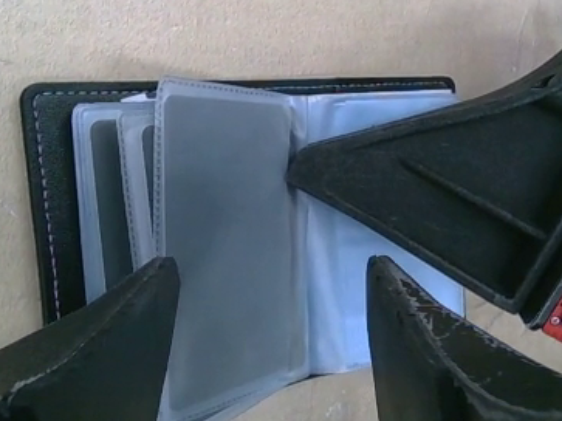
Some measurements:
| camera range to the surface at 118,208 (inches) | 6.5 |
| measured depth of the surface at 237,70 (inches) | 7.5 |
| real distance the surface at 237,70 to the surface at 248,332 (inches) | 3.2 |
| lens-to-surface at 248,332 distance (inches) | 7.4 |
| closest between the surface at 25,39 and the surface at 268,39 | surface at 25,39 |
